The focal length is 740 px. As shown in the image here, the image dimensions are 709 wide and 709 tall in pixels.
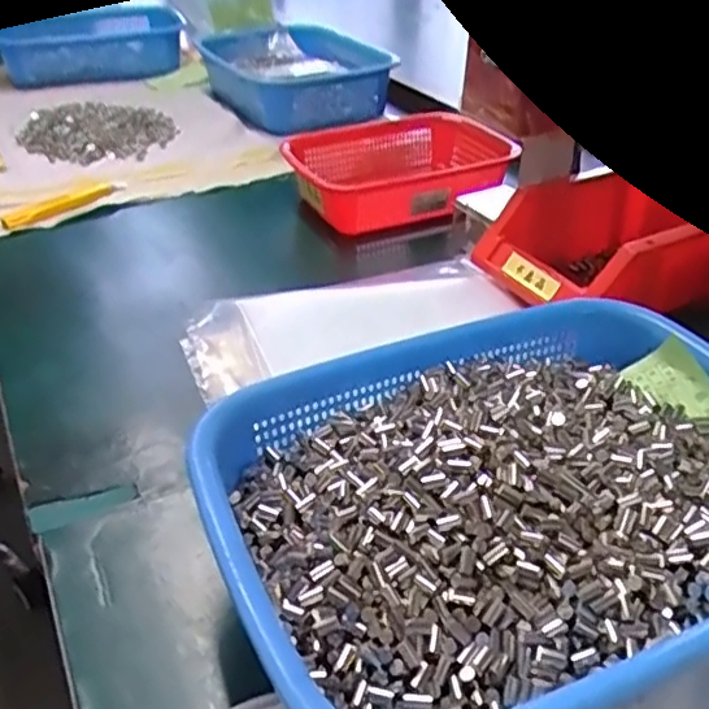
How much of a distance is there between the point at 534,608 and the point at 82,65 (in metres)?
1.035

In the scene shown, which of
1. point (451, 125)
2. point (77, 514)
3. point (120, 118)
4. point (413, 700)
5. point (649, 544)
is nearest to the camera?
point (413, 700)

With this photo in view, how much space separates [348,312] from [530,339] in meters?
0.153

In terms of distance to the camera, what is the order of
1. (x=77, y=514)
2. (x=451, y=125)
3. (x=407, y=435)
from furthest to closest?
(x=451, y=125) > (x=77, y=514) > (x=407, y=435)

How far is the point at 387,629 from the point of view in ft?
0.947

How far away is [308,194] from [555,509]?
462 millimetres

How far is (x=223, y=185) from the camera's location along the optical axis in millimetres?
780

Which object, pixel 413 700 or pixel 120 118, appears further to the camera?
pixel 120 118

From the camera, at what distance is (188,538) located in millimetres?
385

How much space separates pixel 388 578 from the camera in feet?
0.996

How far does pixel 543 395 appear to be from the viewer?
0.392m

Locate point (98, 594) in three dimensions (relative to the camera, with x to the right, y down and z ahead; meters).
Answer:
(-0.125, 0.117, 0.359)

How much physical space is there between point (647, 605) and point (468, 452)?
96 mm

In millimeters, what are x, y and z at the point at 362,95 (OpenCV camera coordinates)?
(10, -321, 912)

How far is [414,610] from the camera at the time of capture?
11.56 inches

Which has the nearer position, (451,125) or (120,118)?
(451,125)

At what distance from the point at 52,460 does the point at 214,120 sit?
0.606 meters

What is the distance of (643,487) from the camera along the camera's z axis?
1.113 ft

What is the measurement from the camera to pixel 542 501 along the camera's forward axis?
0.321 m

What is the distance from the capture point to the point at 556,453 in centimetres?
34.5

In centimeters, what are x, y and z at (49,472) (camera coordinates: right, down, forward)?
(-17.7, 6.8, 42.9)

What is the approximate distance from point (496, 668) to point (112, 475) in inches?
9.83
